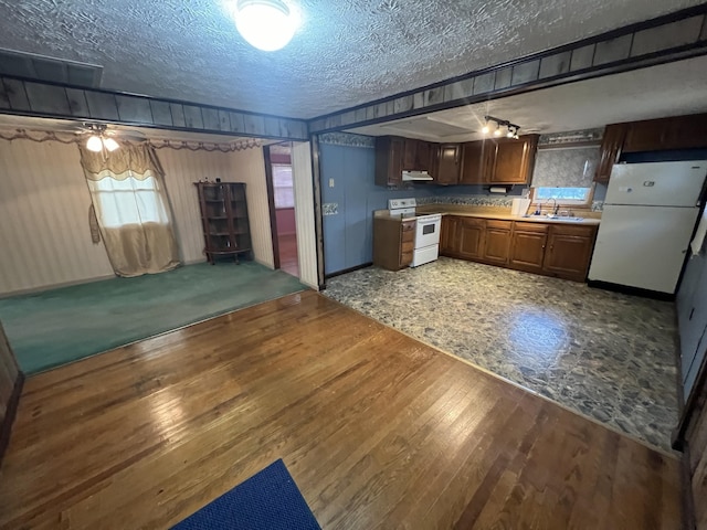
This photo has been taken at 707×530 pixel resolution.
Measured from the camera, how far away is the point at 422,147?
5.19 meters

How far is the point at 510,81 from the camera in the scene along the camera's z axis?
71.8 inches

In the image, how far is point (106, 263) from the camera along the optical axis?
15.5ft

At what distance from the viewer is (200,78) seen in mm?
2070

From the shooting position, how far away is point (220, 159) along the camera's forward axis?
5.56m

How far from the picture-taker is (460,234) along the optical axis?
5492 mm

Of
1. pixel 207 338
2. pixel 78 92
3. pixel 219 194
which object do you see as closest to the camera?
pixel 78 92

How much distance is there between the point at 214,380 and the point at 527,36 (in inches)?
122

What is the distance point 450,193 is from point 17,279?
741 cm

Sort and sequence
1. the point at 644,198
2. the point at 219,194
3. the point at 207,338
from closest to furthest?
the point at 207,338 < the point at 644,198 < the point at 219,194

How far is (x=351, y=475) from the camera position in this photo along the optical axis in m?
1.58

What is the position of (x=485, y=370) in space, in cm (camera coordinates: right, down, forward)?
(112, 89, 240)

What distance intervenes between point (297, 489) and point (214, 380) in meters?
1.20

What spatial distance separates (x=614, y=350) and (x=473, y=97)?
2609mm

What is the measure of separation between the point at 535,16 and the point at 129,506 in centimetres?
310

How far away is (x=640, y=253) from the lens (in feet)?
11.9

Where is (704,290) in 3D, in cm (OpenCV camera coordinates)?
(283, 21, 229)

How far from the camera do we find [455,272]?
4.88 metres

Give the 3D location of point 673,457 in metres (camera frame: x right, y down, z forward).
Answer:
(1.86, 1.12, 1.65)

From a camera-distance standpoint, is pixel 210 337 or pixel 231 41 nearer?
pixel 231 41

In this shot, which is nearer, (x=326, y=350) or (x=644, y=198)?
(x=326, y=350)

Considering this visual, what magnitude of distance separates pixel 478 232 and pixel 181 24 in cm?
501

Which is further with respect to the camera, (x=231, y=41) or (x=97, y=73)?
(x=97, y=73)
